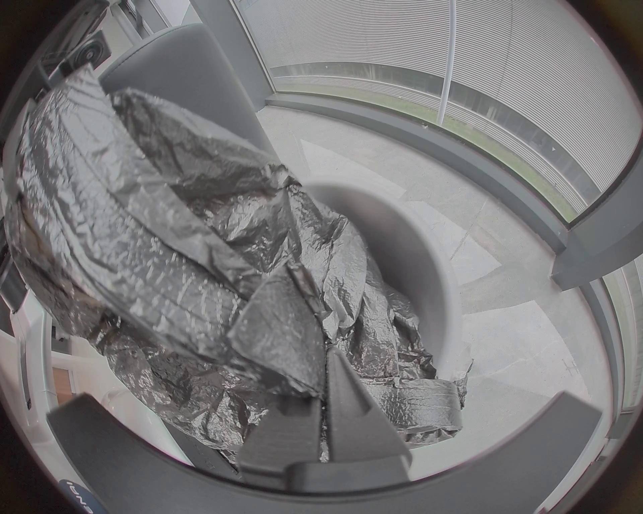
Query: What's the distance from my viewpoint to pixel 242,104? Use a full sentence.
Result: From the lens, pixel 242,104 is about 23.0 cm away.
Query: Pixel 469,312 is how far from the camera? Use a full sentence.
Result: Along the camera's viewing axis, pixel 469,312 is 27.1 cm out.
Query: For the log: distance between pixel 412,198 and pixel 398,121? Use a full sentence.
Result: In the real scene, pixel 412,198 and pixel 398,121 are separated by 28.8 cm, point to point.
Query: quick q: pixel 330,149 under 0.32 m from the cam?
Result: no
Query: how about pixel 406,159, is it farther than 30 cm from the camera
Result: yes
